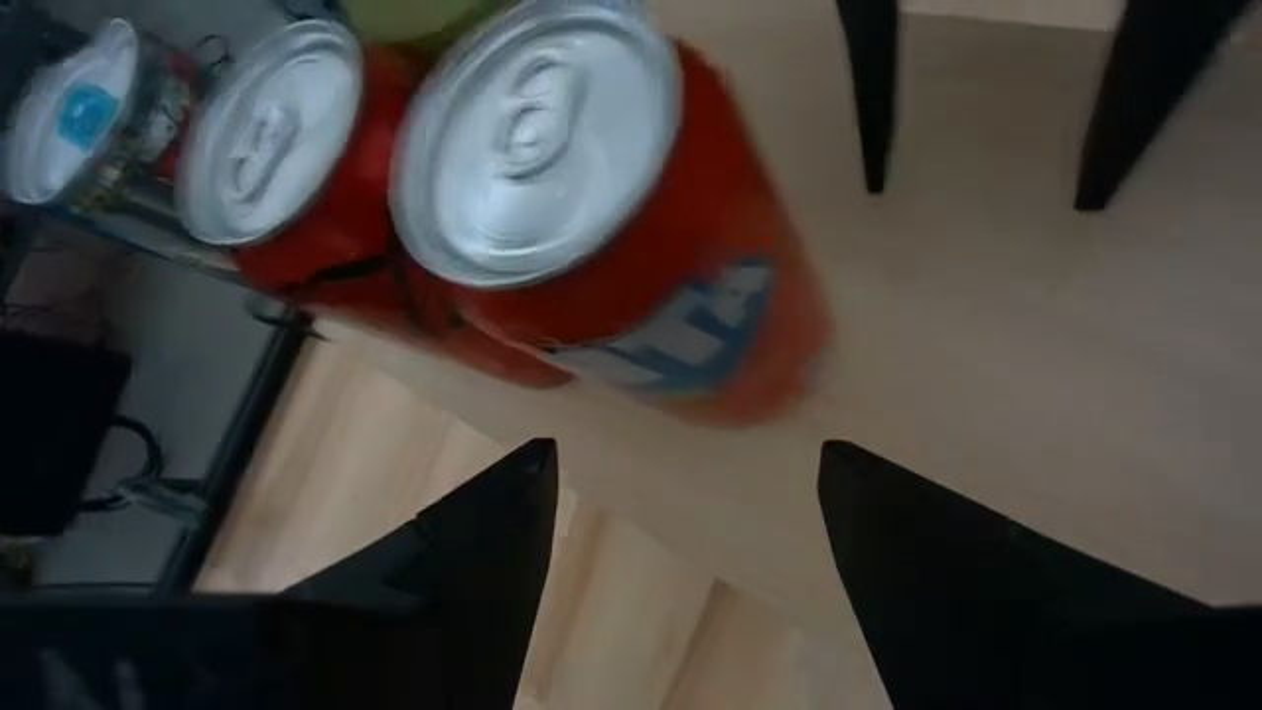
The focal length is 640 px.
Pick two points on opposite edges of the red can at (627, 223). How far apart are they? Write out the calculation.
Actual size ≈ 5.5 cm
Edge pixels: (499, 334), (742, 124)
Size in pixels = √((742 - 499)² + (334 - 124)²) = 321 px
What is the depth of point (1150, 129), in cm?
14.1
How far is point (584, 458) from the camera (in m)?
0.221
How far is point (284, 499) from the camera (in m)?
0.479
